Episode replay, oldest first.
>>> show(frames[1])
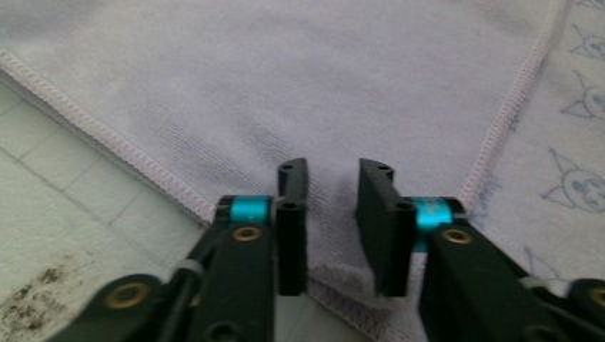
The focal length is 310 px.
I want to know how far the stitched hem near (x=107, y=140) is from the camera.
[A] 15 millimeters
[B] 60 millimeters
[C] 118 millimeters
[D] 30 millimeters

[C]

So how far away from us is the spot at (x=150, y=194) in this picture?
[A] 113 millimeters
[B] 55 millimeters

[A]

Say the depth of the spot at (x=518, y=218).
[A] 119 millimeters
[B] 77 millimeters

[A]

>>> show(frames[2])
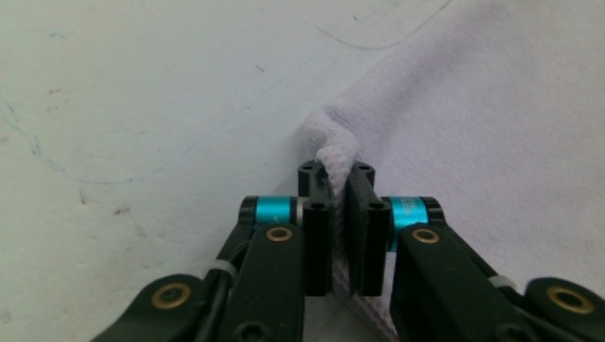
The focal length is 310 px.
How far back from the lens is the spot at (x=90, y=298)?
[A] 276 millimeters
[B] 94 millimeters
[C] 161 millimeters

[B]

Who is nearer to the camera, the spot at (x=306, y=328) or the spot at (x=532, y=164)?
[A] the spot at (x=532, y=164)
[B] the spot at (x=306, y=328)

[B]

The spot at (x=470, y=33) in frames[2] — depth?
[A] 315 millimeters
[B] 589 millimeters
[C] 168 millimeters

[C]

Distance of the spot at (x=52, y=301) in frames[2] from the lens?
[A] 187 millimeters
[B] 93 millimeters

[B]

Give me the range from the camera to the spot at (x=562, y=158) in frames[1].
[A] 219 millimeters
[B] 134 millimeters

[B]

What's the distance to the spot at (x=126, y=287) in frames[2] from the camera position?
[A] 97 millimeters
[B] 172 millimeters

[A]

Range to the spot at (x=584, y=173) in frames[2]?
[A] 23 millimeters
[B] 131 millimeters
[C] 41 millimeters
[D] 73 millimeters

[B]

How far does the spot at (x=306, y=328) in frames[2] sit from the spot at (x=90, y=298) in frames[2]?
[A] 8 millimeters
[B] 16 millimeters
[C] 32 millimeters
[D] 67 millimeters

[D]

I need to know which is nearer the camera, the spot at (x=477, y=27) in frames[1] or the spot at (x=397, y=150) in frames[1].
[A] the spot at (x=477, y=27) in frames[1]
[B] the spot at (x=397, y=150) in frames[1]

[B]

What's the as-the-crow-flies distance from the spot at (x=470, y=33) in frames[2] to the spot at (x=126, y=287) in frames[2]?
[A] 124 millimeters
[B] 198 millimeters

[B]

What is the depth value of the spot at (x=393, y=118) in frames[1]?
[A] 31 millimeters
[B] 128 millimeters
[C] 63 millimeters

[B]

